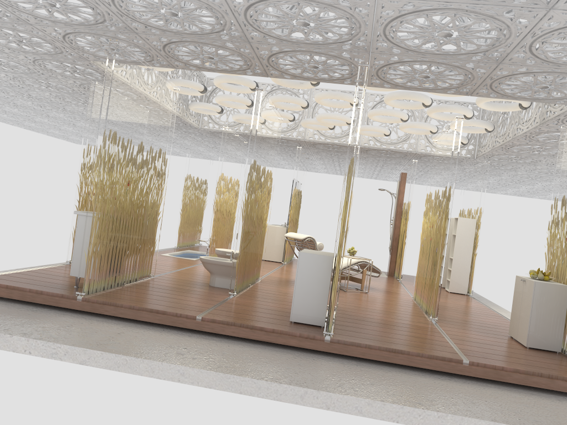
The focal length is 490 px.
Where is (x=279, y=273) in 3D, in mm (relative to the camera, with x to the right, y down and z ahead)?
(-66, 1122, 9008)

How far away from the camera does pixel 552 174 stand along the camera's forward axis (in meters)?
11.3

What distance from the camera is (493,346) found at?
517 centimetres

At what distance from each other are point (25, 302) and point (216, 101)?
17.2ft

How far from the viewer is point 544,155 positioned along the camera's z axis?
9090 millimetres

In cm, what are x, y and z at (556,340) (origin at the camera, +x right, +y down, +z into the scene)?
(291, 136, 522)

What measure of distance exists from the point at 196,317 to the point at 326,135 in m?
7.06

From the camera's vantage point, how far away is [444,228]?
6.23m

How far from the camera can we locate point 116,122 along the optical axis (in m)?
5.11

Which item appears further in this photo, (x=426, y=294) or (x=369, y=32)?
(x=426, y=294)

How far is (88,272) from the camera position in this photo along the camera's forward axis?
495 cm

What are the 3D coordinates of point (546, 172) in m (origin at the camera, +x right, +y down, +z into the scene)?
(5.95, -0.89, 11.10)

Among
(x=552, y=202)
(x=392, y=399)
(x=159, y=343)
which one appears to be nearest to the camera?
(x=392, y=399)

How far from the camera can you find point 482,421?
345 centimetres

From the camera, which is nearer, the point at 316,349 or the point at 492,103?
the point at 316,349

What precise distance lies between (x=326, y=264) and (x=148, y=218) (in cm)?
254

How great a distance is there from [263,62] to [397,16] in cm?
203

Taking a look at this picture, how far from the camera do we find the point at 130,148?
18.0 ft

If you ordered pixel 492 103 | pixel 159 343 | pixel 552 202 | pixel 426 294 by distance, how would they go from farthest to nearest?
pixel 492 103
pixel 426 294
pixel 552 202
pixel 159 343

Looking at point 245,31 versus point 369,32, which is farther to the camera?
point 245,31

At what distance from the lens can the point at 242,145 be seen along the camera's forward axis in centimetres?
1069

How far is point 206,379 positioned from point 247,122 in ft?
26.3

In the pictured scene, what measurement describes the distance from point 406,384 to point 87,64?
19.0 feet
